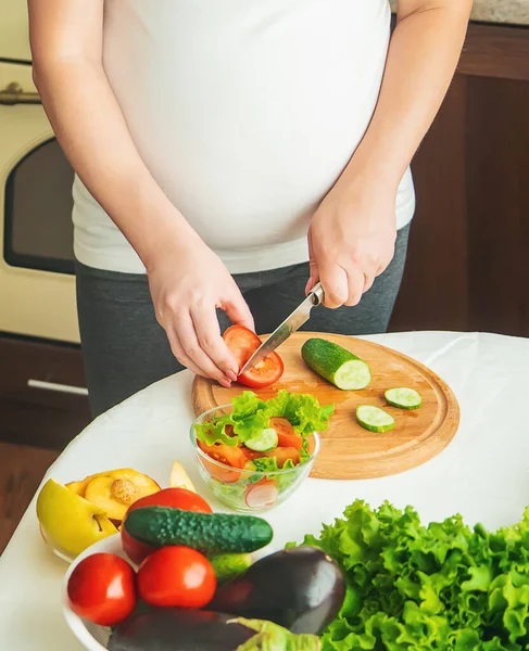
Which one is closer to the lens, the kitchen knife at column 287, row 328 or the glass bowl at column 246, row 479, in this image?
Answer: The glass bowl, it seems.
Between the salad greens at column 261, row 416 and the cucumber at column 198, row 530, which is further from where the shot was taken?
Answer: Looks like the salad greens.
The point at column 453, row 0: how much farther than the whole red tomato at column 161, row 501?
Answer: Close to 1.6ft.
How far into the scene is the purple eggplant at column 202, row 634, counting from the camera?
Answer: About 3.3ft.
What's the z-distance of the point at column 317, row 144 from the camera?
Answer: Somewhere near 5.1ft.
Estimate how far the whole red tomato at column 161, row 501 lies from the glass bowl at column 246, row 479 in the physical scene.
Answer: Around 0.6ft.
